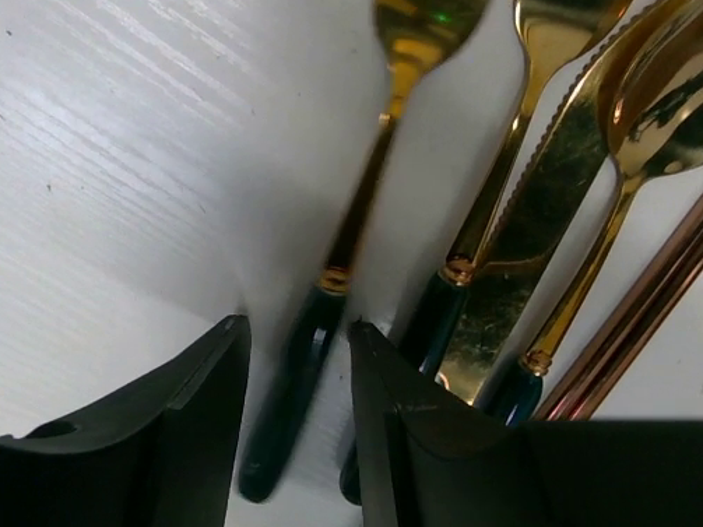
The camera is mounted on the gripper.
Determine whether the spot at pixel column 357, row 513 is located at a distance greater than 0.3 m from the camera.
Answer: No.
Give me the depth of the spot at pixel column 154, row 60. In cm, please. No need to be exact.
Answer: 12 cm.
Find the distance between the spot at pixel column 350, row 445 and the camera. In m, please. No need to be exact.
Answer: 0.17 m.
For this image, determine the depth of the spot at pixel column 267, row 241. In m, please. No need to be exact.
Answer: 0.14 m.
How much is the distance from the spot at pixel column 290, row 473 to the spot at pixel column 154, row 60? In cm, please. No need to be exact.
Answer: 13 cm.
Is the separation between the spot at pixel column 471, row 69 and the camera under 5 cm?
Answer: No.
